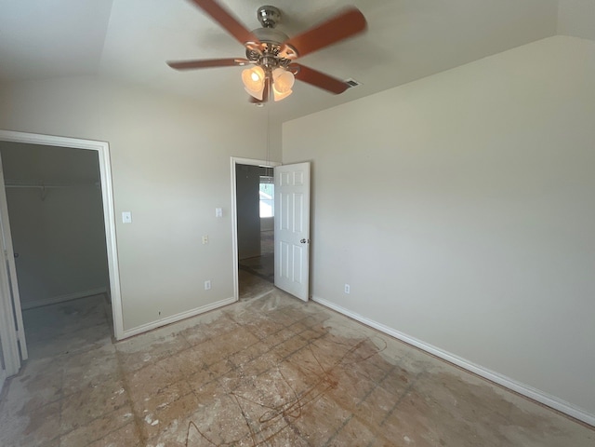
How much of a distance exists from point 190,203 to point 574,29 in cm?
354

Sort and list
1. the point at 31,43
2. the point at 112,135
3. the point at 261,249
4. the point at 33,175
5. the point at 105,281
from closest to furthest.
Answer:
the point at 31,43, the point at 112,135, the point at 33,175, the point at 105,281, the point at 261,249

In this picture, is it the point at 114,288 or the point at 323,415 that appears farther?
the point at 114,288

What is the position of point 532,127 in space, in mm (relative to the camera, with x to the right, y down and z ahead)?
(1735, -711, 1751)

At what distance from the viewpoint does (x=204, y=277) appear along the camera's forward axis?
10.3 ft

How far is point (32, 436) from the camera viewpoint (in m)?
1.53

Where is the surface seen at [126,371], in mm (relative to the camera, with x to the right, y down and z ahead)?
(-1520, 1313, 2111)

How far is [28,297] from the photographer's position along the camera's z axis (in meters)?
3.19

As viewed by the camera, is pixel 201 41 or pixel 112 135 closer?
pixel 201 41

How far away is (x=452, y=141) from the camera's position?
2131mm

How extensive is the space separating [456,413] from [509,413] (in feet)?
1.26

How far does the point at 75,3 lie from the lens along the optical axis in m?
1.26

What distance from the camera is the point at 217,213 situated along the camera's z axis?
3.19 metres

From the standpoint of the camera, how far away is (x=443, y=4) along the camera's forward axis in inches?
52.6

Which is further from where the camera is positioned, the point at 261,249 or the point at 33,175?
the point at 261,249

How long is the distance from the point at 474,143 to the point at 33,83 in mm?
3741

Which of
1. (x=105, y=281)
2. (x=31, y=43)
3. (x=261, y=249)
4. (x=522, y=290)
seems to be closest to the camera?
(x=31, y=43)

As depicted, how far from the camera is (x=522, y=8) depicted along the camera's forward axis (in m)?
1.37

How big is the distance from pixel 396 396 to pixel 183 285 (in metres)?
2.54

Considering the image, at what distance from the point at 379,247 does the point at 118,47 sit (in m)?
2.93

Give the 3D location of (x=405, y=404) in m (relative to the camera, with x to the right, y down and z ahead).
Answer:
(0.82, 1.37, 1.79)

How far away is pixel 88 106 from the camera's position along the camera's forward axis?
7.32ft

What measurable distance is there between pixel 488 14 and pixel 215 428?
10.3 feet
